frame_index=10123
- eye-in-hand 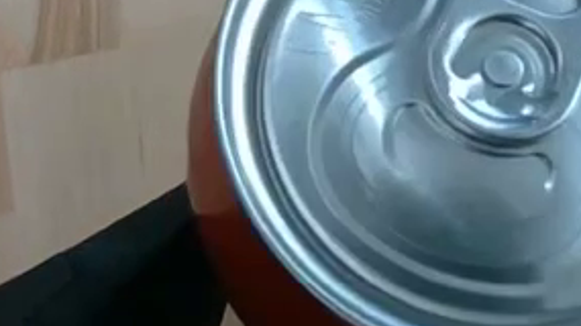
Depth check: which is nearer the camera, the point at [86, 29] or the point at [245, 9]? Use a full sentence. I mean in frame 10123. Comparing the point at [86, 29] and the point at [245, 9], the smaller distance from the camera belongs to the point at [245, 9].
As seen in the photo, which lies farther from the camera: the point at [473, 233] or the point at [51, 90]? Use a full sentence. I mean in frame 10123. Of the point at [473, 233] and the point at [51, 90], the one farther from the camera is the point at [51, 90].
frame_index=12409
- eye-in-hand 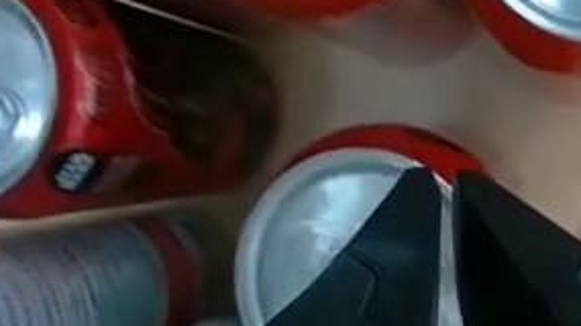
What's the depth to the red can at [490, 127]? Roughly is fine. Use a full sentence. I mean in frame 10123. Looking through the camera, the red can at [490, 127] is about 69 mm away.
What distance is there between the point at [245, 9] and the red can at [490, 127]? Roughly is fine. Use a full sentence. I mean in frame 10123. From the point at [245, 9] to the red can at [490, 127] it is 30 mm.
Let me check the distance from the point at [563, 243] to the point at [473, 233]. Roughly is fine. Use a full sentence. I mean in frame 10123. Between the point at [563, 243] and the point at [473, 233], the distance is 9 mm.
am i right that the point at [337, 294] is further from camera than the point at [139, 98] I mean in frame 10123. no
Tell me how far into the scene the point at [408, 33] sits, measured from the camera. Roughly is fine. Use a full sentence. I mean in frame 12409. From the lens, the point at [408, 33] is about 194 mm away.
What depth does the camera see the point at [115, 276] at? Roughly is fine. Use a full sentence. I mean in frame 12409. Measured from the camera, the point at [115, 276] is 214 mm away.
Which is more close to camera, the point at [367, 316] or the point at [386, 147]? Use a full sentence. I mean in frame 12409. Weighing the point at [367, 316] against the point at [386, 147] for camera distance, the nearer is the point at [367, 316].
